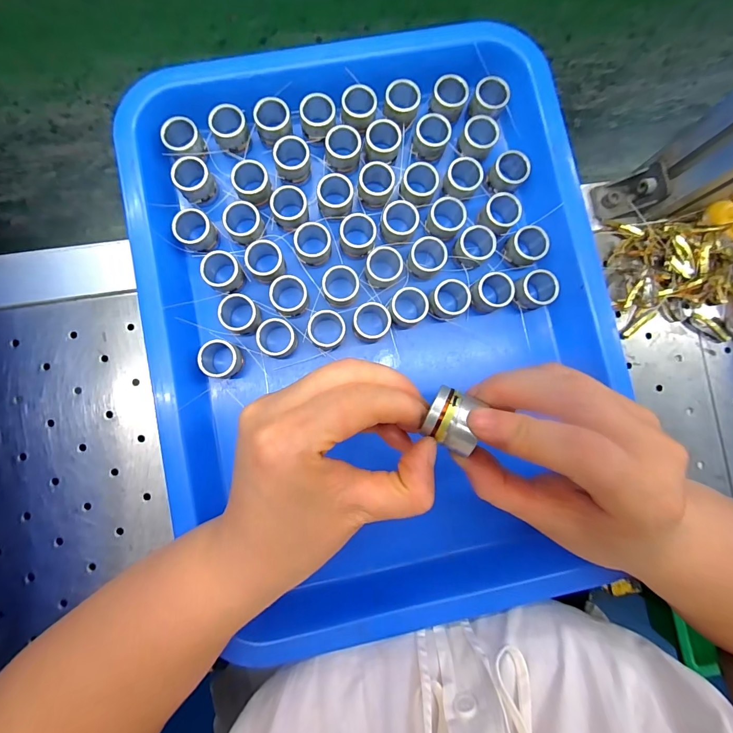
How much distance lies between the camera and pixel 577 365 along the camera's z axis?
262mm

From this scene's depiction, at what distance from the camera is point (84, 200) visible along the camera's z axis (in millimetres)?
264

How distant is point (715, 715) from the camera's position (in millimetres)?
188

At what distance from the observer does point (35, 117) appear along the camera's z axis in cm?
26.9

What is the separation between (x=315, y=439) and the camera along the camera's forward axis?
13.5cm

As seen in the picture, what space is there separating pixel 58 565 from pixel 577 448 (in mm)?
316

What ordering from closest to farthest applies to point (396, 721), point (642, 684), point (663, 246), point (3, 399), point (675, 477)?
point (675, 477), point (396, 721), point (642, 684), point (3, 399), point (663, 246)

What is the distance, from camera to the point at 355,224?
269mm

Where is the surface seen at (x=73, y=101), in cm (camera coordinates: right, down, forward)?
(-22.7, -20.5, 27.1)

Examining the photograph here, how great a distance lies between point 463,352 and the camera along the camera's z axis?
27.4 cm

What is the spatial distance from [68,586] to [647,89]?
57.7 cm

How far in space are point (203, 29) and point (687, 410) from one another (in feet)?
1.565

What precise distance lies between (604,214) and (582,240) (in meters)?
0.065

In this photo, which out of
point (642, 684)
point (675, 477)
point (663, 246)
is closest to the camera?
point (675, 477)

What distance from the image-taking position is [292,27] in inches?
11.51

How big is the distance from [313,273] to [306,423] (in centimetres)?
15.2

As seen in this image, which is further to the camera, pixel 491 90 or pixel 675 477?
pixel 491 90

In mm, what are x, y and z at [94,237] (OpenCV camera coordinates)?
(-202, -96, 264)

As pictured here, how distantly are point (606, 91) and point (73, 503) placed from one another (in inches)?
20.24

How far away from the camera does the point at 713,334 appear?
29.2cm

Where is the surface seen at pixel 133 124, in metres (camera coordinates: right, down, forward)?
(-0.151, -0.156, 0.228)

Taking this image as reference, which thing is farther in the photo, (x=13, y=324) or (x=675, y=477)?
(x=13, y=324)
